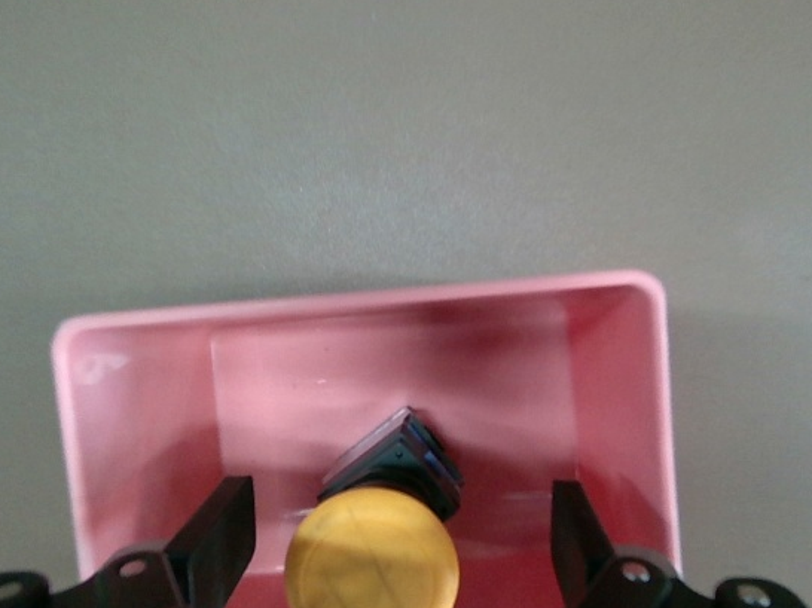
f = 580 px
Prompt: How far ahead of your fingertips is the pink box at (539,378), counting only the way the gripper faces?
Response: Around 0.041 m forward.

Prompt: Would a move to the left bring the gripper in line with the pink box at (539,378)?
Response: No

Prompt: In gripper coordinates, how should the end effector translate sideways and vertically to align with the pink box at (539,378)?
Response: You'd move 0.044 m right and 0.024 m up.

